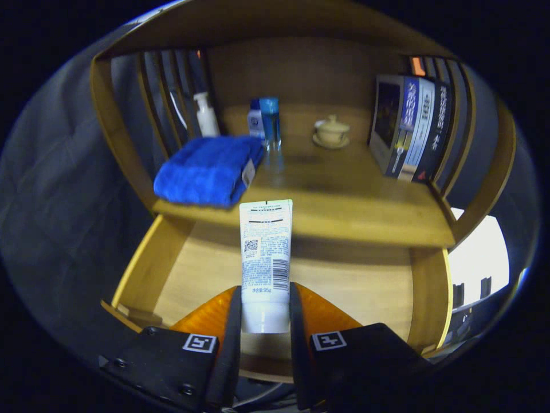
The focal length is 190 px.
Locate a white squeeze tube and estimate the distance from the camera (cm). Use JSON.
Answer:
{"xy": [266, 264], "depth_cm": 12.9}

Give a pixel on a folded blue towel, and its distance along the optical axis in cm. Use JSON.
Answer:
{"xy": [206, 169], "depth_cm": 28.2}

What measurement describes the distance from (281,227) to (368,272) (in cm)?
24.9

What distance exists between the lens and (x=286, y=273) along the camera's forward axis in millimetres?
129

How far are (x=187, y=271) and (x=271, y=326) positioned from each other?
262 mm

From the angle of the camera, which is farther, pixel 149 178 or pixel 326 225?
pixel 149 178

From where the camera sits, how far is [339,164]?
37.0 cm

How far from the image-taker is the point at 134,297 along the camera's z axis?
211 millimetres

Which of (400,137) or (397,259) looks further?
(397,259)

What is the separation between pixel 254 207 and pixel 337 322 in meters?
0.116

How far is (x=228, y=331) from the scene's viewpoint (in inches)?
2.92

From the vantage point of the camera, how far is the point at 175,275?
29.8cm

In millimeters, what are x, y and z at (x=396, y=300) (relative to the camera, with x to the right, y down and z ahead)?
(218, 185, 239)

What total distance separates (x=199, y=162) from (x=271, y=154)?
0.179m

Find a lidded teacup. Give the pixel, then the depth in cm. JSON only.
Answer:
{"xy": [331, 132], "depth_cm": 37.6}

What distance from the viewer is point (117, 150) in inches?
8.00

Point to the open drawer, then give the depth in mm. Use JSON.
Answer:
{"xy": [192, 269], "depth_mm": 307}

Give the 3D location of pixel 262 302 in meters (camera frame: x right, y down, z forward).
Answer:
(-0.008, 0.074, 0.111)

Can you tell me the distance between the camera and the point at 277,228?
143 mm

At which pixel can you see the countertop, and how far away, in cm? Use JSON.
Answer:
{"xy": [352, 195], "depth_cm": 29.3}

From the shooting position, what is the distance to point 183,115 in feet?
1.108

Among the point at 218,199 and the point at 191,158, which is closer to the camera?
the point at 218,199
